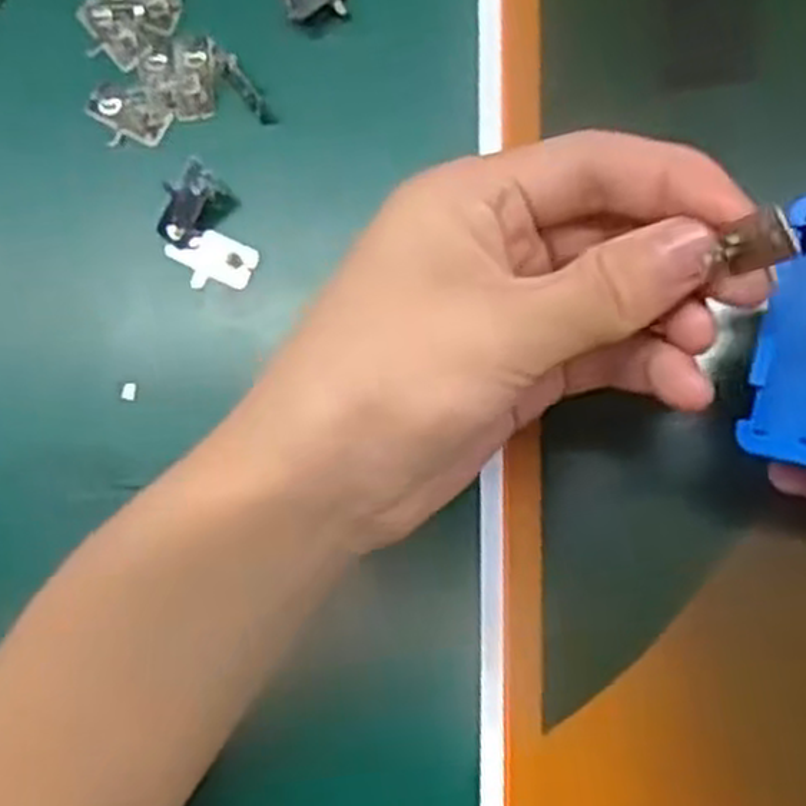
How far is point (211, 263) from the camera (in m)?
0.35
